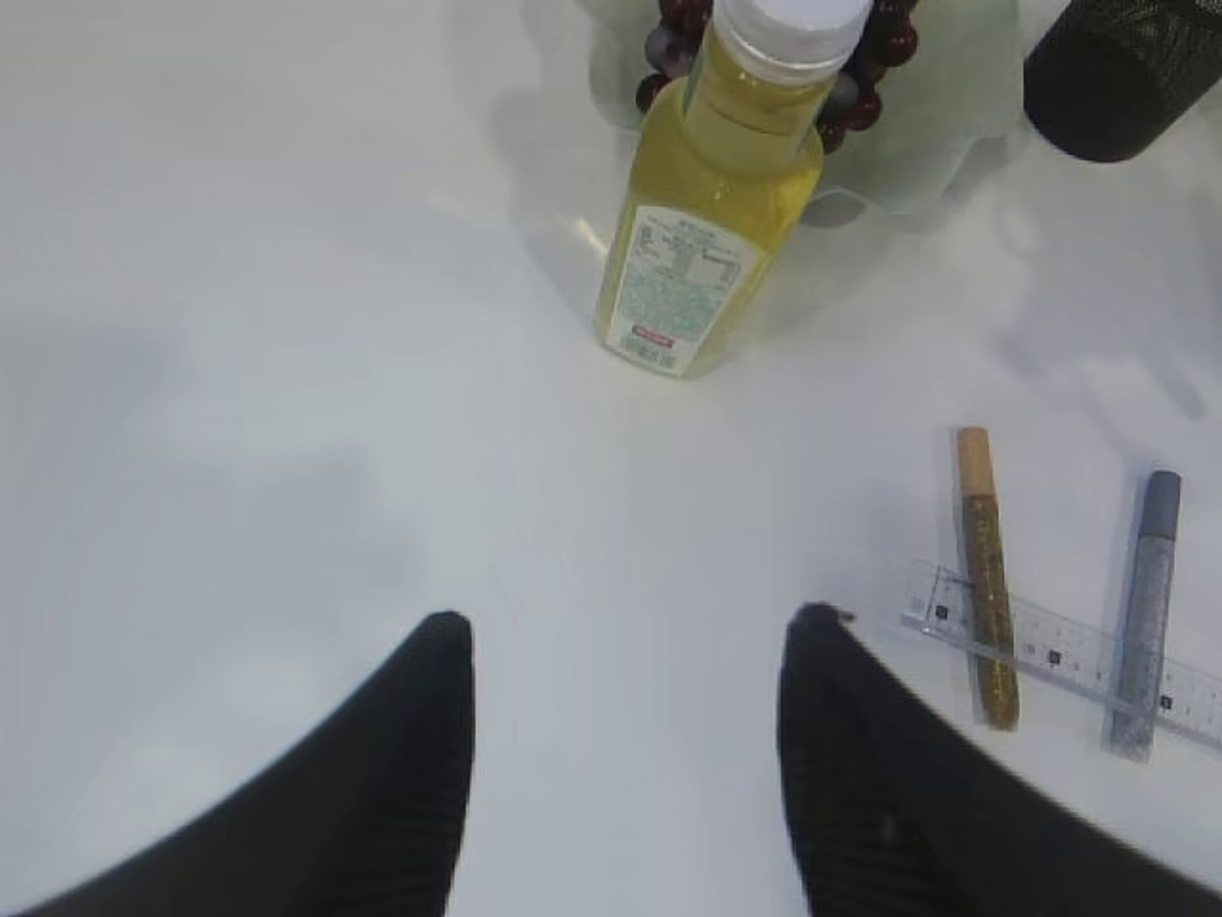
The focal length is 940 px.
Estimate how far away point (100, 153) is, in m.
0.43
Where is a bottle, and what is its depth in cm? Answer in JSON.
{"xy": [728, 163], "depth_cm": 29.2}
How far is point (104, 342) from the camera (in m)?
0.40
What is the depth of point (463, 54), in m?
0.47
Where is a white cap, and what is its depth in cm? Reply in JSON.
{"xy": [791, 42], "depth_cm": 24.7}
